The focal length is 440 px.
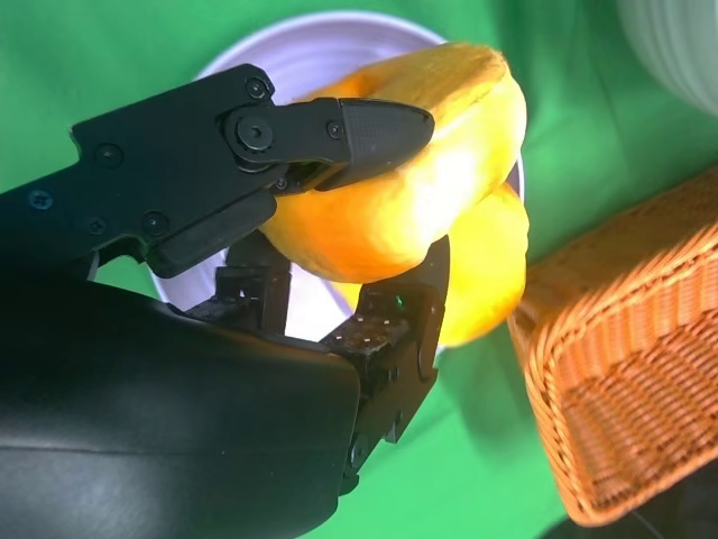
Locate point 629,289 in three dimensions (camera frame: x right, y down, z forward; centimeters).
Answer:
(12.8, 1.0, 20.7)

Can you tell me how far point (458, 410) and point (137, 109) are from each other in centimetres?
30.5

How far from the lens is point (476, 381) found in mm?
317

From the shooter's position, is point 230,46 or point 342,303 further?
point 342,303

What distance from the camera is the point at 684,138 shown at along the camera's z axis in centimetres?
28.4

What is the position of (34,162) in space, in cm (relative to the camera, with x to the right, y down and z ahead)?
(-14.8, -4.8, 19.4)

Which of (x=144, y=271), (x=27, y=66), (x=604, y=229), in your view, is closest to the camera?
(x=27, y=66)

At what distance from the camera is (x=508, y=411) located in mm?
340

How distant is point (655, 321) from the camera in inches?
13.14

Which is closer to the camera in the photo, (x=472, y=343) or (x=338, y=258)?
(x=338, y=258)

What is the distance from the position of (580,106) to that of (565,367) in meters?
0.191

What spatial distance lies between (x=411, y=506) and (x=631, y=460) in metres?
0.170

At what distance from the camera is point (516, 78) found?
239mm

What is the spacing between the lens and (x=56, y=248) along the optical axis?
62mm

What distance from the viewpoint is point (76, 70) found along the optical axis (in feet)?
0.610

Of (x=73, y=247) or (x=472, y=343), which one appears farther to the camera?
(x=472, y=343)

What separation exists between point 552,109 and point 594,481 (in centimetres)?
24.7

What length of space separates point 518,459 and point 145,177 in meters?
0.386

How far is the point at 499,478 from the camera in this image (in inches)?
14.58

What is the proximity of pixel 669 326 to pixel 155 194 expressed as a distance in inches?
15.59

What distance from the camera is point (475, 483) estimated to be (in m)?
0.364

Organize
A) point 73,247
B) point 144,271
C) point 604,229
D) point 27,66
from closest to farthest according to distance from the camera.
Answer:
point 73,247 < point 27,66 < point 144,271 < point 604,229

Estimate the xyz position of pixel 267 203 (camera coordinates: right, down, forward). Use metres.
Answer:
(-0.018, -0.012, 0.082)
